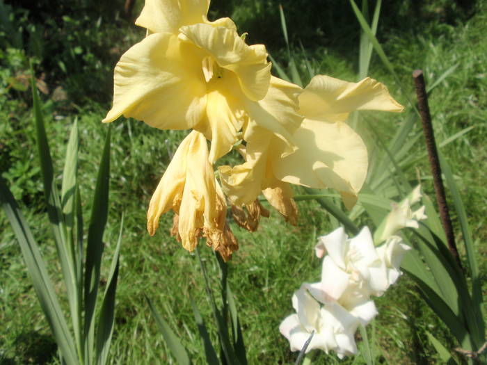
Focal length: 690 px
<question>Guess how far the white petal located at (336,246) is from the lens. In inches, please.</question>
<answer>Maybe 28.2 in.</answer>
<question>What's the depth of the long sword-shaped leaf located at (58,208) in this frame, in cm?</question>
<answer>The long sword-shaped leaf located at (58,208) sits about 107.4 cm away.</answer>
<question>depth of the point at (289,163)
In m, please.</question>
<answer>Its depth is about 0.682 m.</answer>
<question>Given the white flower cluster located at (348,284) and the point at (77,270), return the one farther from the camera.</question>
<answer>The farther one is the point at (77,270).</answer>
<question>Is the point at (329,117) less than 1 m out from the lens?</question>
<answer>Yes</answer>
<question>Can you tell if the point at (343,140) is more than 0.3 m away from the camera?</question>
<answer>Yes</answer>
